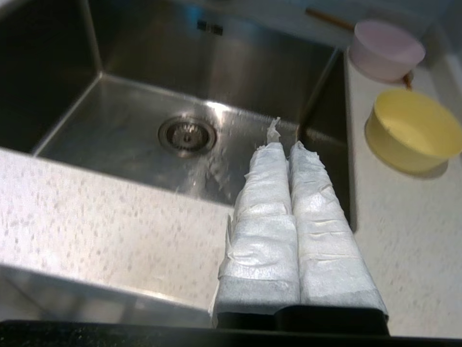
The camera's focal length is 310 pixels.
Question: What does the pale pink bowl at (386,49) measure across (centimetres)?
Answer: 10.6 cm

Question: Of the two, the yellow-green bowl at (414,130) and the pale pink bowl at (386,49), which one is farther back?
Answer: the pale pink bowl

Question: In this image, which is closer: the counter or the sink?
Answer: the counter

